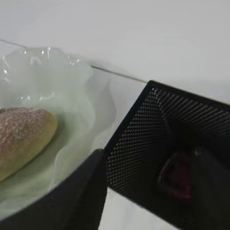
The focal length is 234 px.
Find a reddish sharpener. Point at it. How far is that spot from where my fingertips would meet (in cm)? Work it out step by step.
Where the fingertips would meet: at (147, 155), depth ≈ 12.1 cm
Reddish sharpener: at (177, 176), depth ≈ 20.7 cm
Ahead = object depth − fingertip depth = 20.7 − 12.1 = 8.6 cm
Right of the fingertips ≈ 2.6 cm
Down from the fingertips ≈ 3.7 cm
Distance = √(ahead² + right² + down²) = √(8.6² + 2.6² + 3.7²) = 9.7 cm
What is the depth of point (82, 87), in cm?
27.0
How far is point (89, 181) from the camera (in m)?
0.09
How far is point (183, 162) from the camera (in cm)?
21.3
